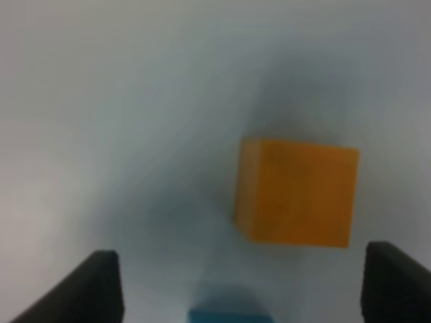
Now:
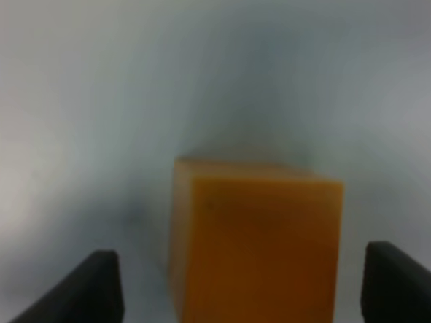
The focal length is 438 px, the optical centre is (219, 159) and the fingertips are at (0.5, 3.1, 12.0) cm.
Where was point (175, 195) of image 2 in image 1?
[241, 163]
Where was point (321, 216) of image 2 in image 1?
[343, 169]
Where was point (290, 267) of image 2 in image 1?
[322, 200]
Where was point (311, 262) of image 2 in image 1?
[335, 198]
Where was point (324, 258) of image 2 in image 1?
[344, 196]
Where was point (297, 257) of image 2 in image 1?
[326, 194]
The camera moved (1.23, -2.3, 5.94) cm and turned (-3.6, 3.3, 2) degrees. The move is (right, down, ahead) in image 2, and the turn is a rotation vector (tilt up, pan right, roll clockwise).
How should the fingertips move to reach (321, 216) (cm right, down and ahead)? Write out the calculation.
In image 1: (343, 169)
Lens distortion: small
Corrected for the turn = (343, 169) rotated by (3.6, -3.3, -2) degrees = (316, 138)
Disparity in y = 138 − 216 = -78 px
Pixels from centre = 138 − 159 = -21 px
Depth = (focal length × move down − pixels from centre × move ahead) ÷ disparity = (438 × (-2.3) − (-21) × 5.94) ÷ (-78) = (-1007.4 − (-124.74)) ÷ (-78) = -882.66 ÷ (-78) = 11.3 cm
Right of the camera = (x − centre x) × depth ÷ focal length = (321 − 219) × 11.3 ÷ 438 = 2.6 cm
Down from the camera = (y − centre y) × depth ÷ focal length = (216 − 159) × 11.3 ÷ 438 = 1.5 cm
From the fingertips = (right, down, depth) − fingertips = (2.6, 1.5, 11.3) − (0.5, 3.1, 12.0) = (2.1, -1.6, -0.7) cm
Would the fingertips close on that exact spot? maybe
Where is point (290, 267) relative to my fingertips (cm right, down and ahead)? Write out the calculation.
In image 1: (322, 200)
Lens distortion: small
Corrected for the turn = (322, 200) rotated by (3.6, -3.3, -2) degrees = (296, 169)
Disparity in y = 169 − 267 = -98 px
Pixels from centre = 169 − 159 = 10 px
Depth = (focal length × move down − pixels from centre × move ahead) ÷ disparity = (438 × (-2.3) − 10 × 5.94) ÷ (-98) = (-1007.4 − 59.4) ÷ (-98) = -1066.8 ÷ (-98) = 10.9 cm
Right of the camera = (x − centre x) × depth ÷ focal length = (290 − 219) × 10.9 ÷ 438 = 1.8 cm
Down from the camera = (y − centre y) × depth ÷ focal length = (267 − 159) × 10.9 ÷ 438 = 2.7 cm
From the fingertips = (right, down, depth) − fingertips = (1.8, 2.7, 10.9) − (0.5, 3.1, 12.0) = (1.3, -0.4, -1.1) cm
Would the fingertips close on that exact spot? yes
